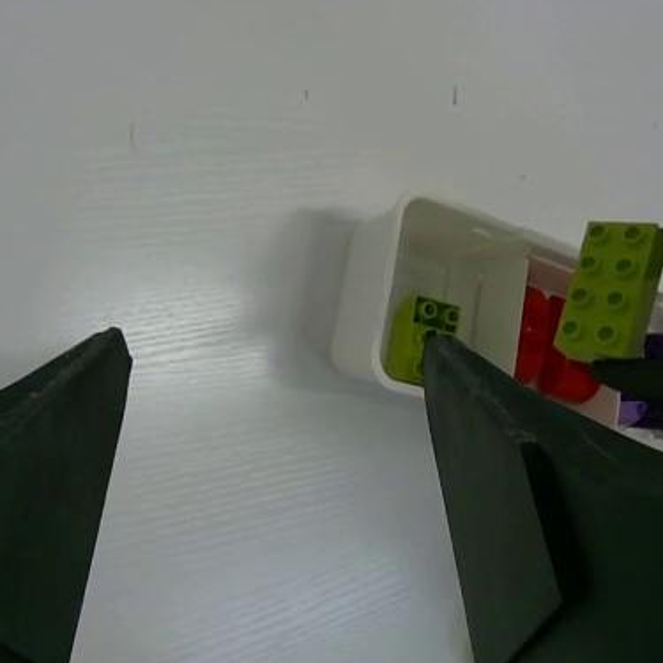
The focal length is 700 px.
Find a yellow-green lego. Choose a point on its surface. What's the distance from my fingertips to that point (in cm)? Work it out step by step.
Where the fingertips would meet: at (272, 347), depth: about 14.9 cm
Yellow-green lego: at (612, 290), depth: about 30.0 cm
Ahead = object depth - fingertip depth = 30.0 - 14.9 = 15.1 cm
Right of the fingertips: about 14.1 cm
Down from the fingertips: about -0.5 cm
Distance = sqrt(ahead^2 + right^2 + down^2) = sqrt(15.1^2 + 14.1^2 + (-0.5)^2) = 20.7 cm
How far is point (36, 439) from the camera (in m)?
0.101
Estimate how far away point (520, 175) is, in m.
0.452
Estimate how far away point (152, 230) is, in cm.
33.7
